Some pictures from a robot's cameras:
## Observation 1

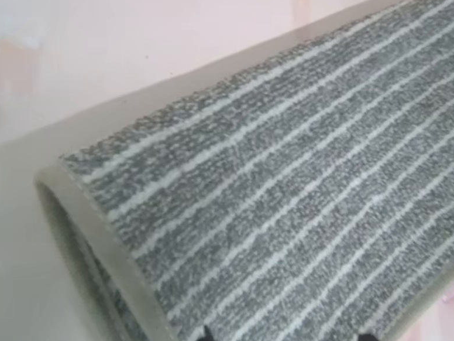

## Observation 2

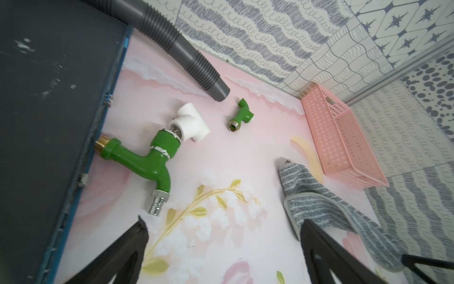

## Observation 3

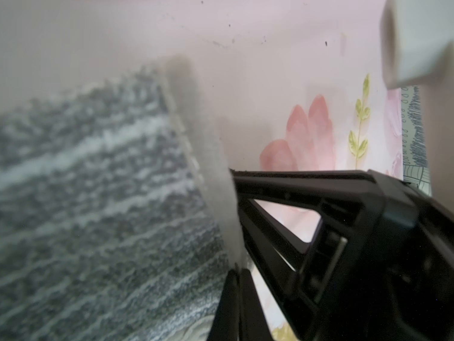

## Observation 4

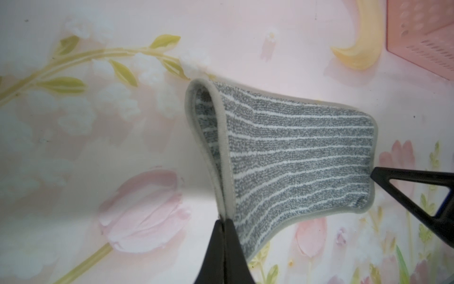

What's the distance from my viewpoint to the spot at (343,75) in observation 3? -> About 20.3 cm from the camera.
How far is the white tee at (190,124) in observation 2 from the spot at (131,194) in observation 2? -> roughly 12.5 cm
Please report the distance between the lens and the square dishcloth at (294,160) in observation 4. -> It's 19.4 cm away.
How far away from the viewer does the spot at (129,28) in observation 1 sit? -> It's about 16.2 cm away.
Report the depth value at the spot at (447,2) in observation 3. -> 6.3 cm.
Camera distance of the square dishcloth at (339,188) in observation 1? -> It's 17.3 cm away.
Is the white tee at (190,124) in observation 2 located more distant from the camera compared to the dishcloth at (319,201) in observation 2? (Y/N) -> N
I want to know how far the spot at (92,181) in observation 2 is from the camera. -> Roughly 19.5 cm.
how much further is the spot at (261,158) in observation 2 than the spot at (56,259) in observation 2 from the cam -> My estimate is 22.3 cm.
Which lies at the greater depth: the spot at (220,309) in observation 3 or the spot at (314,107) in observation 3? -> I'd go with the spot at (314,107) in observation 3.
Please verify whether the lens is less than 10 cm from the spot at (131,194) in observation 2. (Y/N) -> N
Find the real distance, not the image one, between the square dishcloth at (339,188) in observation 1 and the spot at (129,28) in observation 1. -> Straight line: 10.9 cm.
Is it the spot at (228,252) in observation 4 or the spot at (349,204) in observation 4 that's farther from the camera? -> Farther: the spot at (349,204) in observation 4
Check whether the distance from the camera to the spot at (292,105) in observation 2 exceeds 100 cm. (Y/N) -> N
